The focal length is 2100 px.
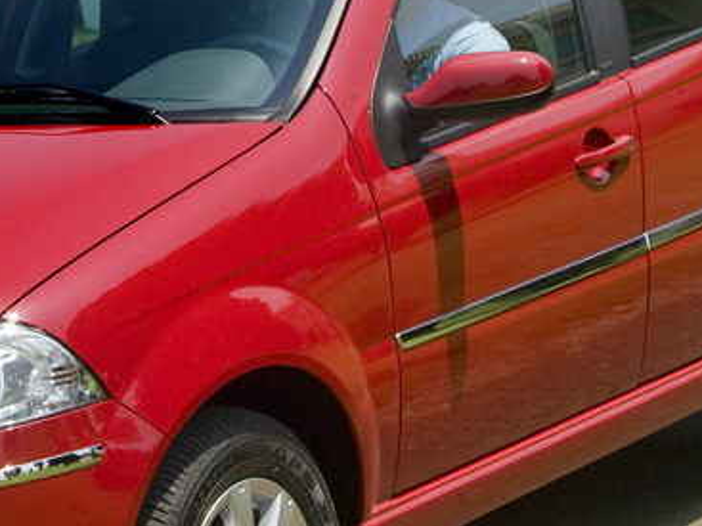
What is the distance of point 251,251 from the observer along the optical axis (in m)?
4.16

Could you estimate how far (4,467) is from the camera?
12.0 feet

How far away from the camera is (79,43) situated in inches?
195

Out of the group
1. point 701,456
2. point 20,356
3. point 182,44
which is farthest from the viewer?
point 701,456

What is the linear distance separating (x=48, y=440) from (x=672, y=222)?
2.24 metres

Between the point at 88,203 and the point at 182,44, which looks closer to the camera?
the point at 88,203

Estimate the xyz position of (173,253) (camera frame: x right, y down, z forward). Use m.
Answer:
(-0.34, -0.02, 4.00)

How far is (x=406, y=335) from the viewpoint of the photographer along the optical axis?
4.56m

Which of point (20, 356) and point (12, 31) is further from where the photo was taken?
point (12, 31)

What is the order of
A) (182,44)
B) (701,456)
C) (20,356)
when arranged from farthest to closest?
(701,456)
(182,44)
(20,356)

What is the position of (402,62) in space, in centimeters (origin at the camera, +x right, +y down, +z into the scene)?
(12, -45, 476)

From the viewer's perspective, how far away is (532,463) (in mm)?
5061

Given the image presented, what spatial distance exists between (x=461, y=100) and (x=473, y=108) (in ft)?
0.30

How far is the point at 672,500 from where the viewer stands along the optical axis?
6.30 meters

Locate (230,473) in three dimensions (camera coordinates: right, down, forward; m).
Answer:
(-0.23, 0.41, 4.04)

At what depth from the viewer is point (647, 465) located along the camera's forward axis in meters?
6.71

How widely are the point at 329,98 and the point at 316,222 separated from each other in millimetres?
334

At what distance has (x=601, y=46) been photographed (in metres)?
5.34

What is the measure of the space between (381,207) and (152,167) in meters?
0.56

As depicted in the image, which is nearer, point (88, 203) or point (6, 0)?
point (88, 203)

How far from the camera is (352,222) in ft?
14.5

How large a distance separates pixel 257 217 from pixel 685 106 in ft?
5.59

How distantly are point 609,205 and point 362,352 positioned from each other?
102 centimetres
